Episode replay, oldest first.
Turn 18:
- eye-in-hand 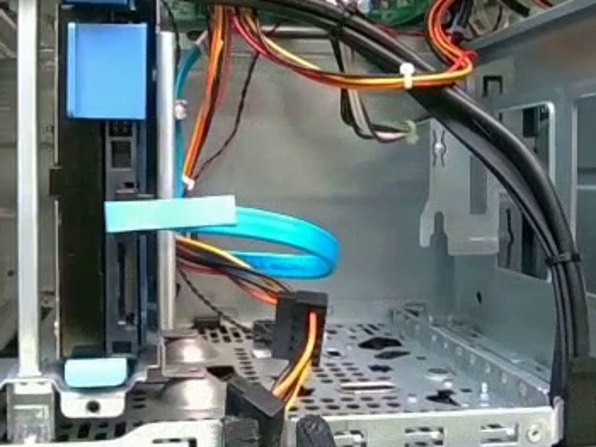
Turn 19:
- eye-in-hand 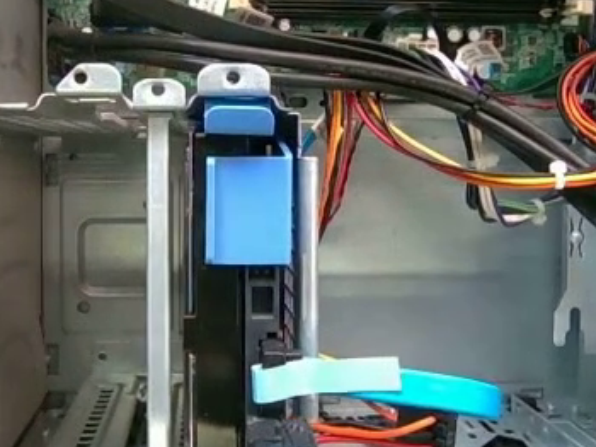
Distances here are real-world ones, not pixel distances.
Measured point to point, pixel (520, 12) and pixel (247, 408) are 226mm apart.
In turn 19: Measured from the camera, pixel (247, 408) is 170mm away.
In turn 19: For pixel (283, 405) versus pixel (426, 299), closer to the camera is pixel (283, 405).
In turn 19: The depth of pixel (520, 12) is 307mm.
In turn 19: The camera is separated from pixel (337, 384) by 161mm.
